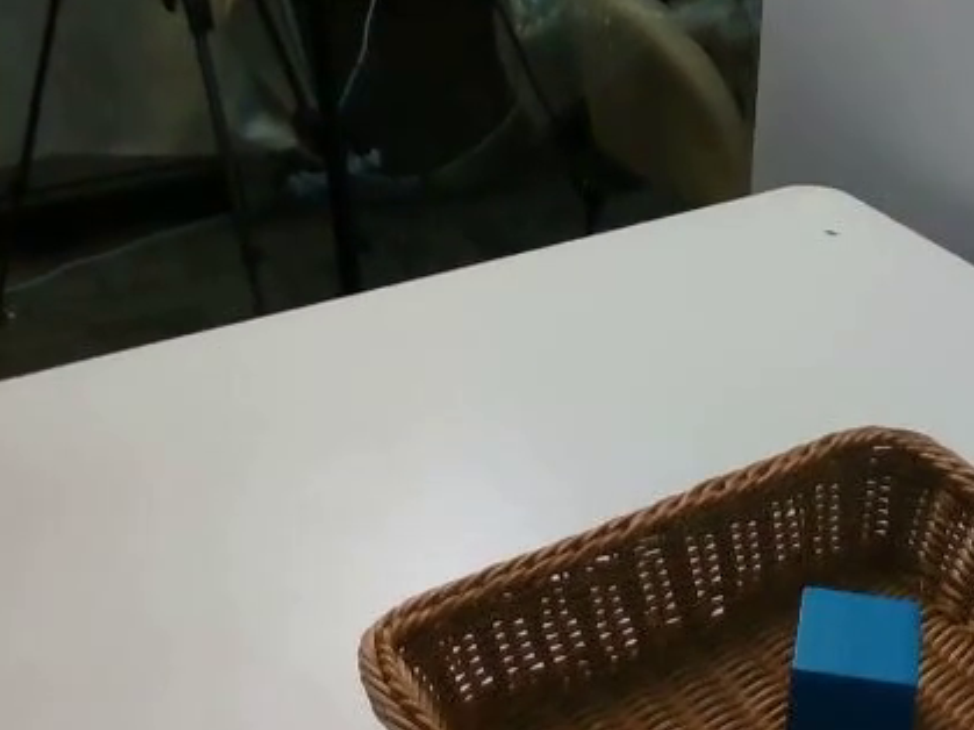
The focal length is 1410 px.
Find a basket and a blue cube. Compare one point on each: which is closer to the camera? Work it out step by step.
Basket: pixel (631, 638), depth ≈ 63.6 cm
Blue cube: pixel (858, 652), depth ≈ 56.3 cm
Depths: 56.3 < 63.6
Closer to the camera: blue cube
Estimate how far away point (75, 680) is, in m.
0.63
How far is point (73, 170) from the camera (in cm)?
254.7
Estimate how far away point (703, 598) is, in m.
0.65
